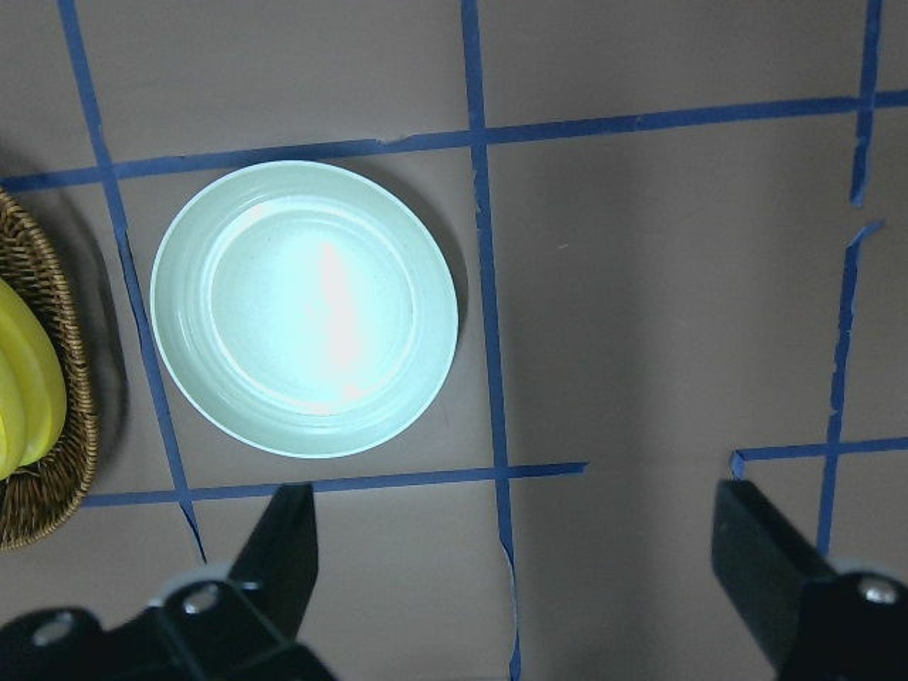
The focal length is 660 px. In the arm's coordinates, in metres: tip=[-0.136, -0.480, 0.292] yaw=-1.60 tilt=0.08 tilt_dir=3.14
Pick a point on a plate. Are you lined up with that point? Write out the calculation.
Plate: pixel (304, 304)
Where the gripper would land: (491, 271)
Error right in the picture: about -0.125 m
Error up in the picture: about -0.019 m
Picture right, in the arm's axes = (cos(yaw), sin(yaw)) = (cos(-1.60), sin(-1.60)) = (-0.029, -1.000)
Picture up, in the arm's axes = (-sin(yaw), cos(yaw)) = (1.000, -0.029)
Move = error right * picture right + error up * picture up = -0.125 * (-0.029, -1.000) + (-0.019) * (1.000, -0.029) = (-0.015, 0.126) m
Goal = tip + move = (-0.136, -0.480) + (-0.015, 0.126) = (-0.151, -0.354) m
Length of the move = sqrt((-0.015)^2 + 0.126^2) = 0.127 m
Lined up (within 0.02 m)? 0.127 >= 0.02, so no
